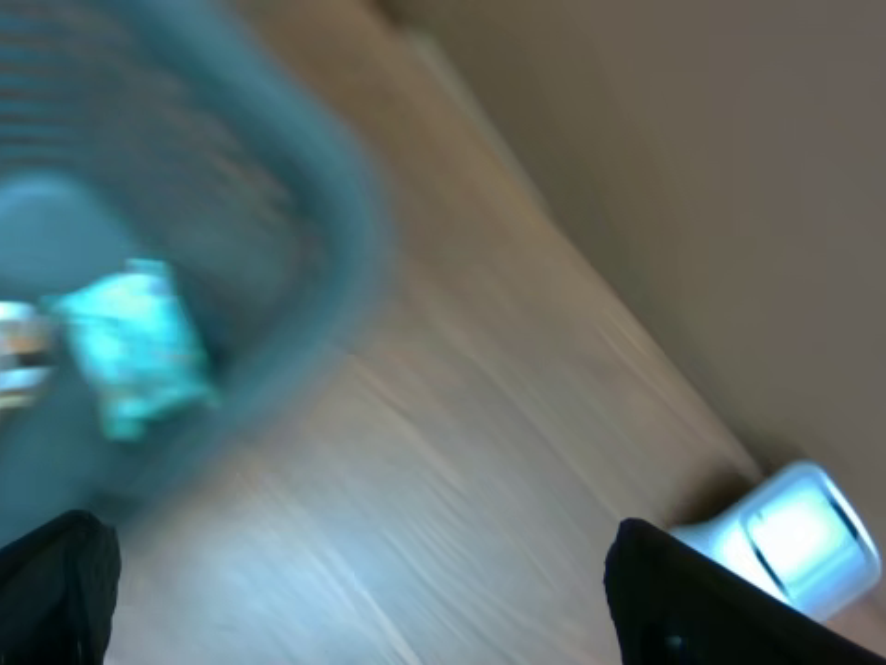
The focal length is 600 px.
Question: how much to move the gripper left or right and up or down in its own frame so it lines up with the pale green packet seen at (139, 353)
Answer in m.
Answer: Left by 0.153 m, down by 0.126 m

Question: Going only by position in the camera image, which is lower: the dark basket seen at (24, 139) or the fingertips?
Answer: The fingertips

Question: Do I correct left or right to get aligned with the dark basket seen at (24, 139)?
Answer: Left

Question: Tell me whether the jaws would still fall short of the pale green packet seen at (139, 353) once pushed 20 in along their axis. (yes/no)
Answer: No

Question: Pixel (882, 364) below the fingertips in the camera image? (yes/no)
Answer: No

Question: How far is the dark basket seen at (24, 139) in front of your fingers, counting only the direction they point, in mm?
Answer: 366 mm

